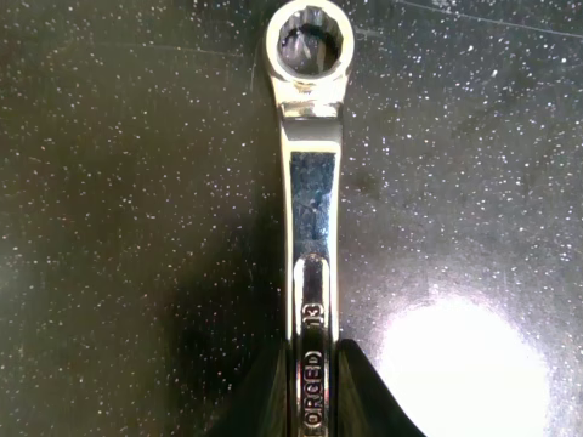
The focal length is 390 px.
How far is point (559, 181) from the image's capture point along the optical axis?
0.354 feet

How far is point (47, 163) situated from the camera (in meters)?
0.10

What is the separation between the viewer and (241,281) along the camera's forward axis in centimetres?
10.4

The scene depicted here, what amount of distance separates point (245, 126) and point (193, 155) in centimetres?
1.6

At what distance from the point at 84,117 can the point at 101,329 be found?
0.06 m

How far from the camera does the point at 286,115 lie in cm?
9.4

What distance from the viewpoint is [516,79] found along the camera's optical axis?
0.11 meters

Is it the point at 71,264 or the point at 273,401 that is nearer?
the point at 273,401

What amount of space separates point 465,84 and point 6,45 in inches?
4.90

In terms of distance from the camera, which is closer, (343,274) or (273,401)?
(273,401)

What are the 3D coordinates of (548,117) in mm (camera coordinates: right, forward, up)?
(73, 109, 29)

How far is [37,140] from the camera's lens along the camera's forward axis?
0.343 ft

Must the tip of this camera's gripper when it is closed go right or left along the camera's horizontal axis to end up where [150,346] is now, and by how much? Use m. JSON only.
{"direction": "left", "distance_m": 0.039}

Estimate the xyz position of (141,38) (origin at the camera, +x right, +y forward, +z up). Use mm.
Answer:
(-40, 107, 49)

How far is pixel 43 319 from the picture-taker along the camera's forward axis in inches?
4.02

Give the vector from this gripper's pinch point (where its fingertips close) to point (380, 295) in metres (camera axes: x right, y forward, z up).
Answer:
(0.021, 0.009, 0.015)

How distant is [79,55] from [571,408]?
164 mm

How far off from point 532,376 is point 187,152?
0.11 meters

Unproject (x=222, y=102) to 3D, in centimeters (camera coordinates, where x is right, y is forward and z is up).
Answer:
(-1.8, 10.6, 3.1)

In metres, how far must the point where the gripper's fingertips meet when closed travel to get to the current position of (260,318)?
0.02

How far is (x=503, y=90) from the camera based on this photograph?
0.11 m

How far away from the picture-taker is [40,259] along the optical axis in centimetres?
10.3

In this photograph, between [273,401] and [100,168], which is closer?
[273,401]

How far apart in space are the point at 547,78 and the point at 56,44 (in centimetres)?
13.5
